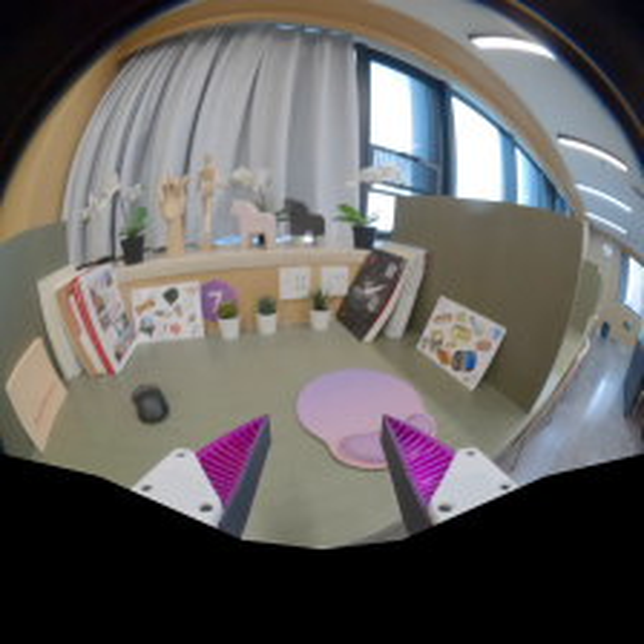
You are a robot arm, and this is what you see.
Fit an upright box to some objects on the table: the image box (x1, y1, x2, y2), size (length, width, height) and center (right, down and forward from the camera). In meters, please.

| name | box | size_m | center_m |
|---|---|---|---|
| purple mouse pad | [296, 371, 434, 469] | [0.221, 0.211, 0.018] | [0.077, 0.147, 0.415] |

